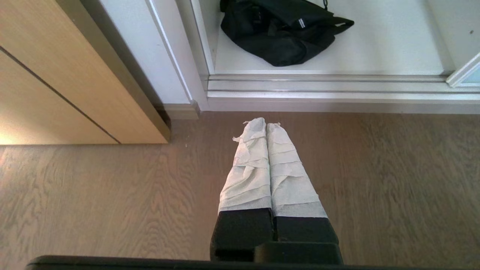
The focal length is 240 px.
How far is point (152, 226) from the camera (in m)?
0.657
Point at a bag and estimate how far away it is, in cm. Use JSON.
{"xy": [281, 29], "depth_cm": 72.2}
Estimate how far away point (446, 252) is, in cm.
60.2
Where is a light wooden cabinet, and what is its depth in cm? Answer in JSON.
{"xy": [56, 74], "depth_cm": 44.1}
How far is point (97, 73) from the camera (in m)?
0.437
